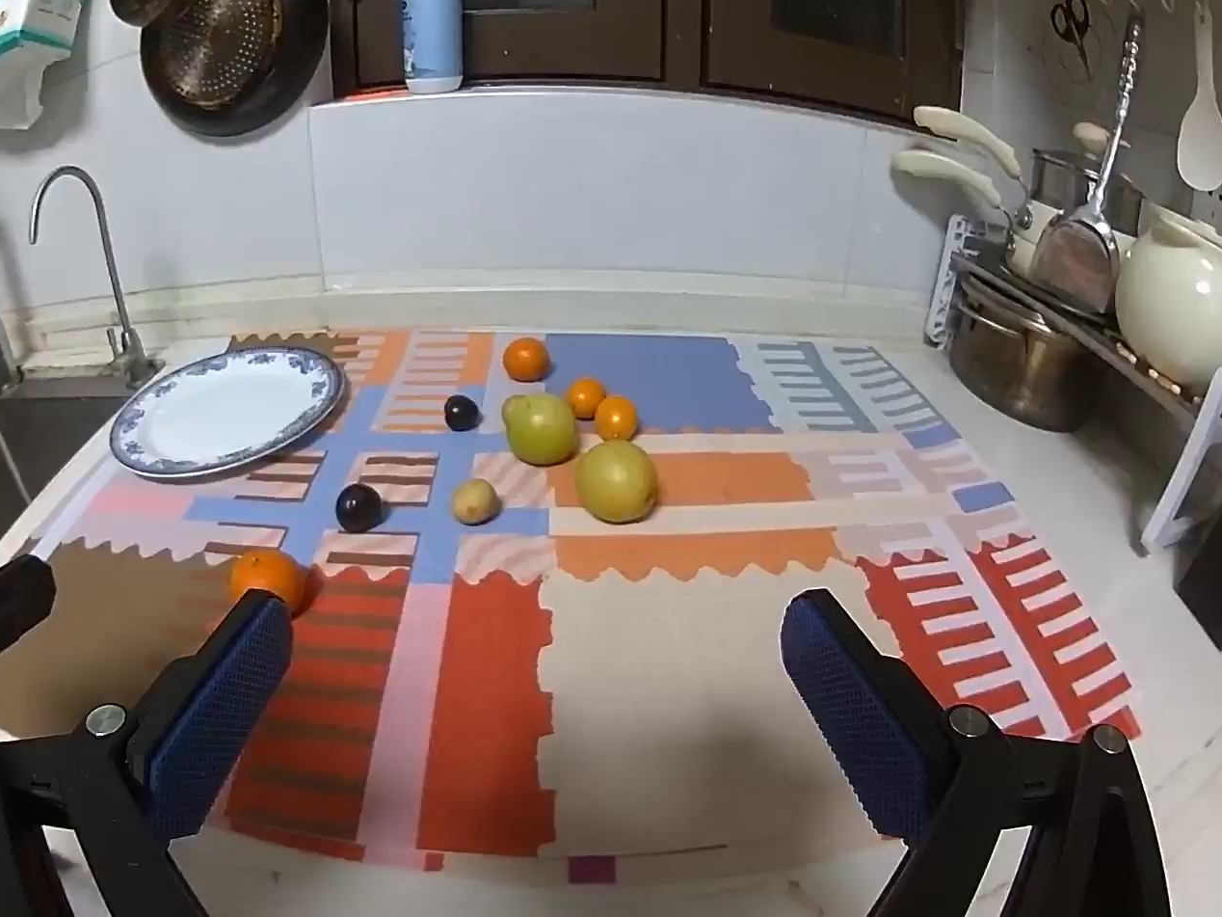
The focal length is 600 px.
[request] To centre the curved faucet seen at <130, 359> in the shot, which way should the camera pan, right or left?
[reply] left
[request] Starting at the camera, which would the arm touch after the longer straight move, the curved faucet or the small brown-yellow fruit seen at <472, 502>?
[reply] the curved faucet
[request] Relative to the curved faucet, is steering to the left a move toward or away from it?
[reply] toward
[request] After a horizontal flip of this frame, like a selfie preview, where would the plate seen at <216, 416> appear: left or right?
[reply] right
